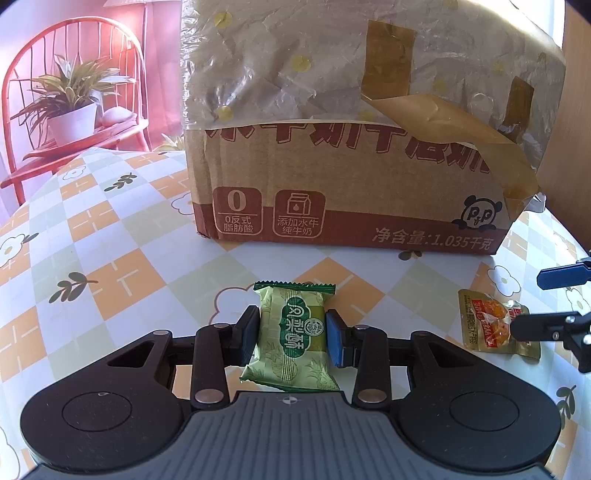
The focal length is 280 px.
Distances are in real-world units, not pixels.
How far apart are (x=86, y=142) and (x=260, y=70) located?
0.63 metres

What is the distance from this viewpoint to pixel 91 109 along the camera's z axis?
0.47 metres

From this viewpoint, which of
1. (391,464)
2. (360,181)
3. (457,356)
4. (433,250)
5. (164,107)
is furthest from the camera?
(164,107)

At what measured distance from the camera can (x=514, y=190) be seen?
0.12 metres

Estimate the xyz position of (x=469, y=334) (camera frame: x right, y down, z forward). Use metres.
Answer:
(0.121, 0.059, 0.151)

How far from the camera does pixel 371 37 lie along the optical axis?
10.7cm

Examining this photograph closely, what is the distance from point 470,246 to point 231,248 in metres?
0.20

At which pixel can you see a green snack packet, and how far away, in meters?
[291,355], 0.115 meters

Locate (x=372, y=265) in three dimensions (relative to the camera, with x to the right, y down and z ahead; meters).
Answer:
(0.061, 0.013, 0.197)

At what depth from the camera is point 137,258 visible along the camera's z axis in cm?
18.7

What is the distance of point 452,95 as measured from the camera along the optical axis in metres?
0.12

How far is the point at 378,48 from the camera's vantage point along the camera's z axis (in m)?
0.11

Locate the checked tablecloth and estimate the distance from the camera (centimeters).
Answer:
[122,281], 16.9 centimeters

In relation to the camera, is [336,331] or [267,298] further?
[267,298]

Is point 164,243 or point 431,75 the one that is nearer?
point 431,75

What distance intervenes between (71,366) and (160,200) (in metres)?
0.18

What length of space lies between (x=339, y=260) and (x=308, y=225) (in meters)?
0.03

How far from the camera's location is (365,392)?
0.198ft

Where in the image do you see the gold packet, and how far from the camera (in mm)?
(487, 321), 158 mm

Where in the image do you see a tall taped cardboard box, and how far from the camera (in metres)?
(332, 185), 0.170 metres

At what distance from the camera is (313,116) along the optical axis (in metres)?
0.14

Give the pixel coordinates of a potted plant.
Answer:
(70, 100)
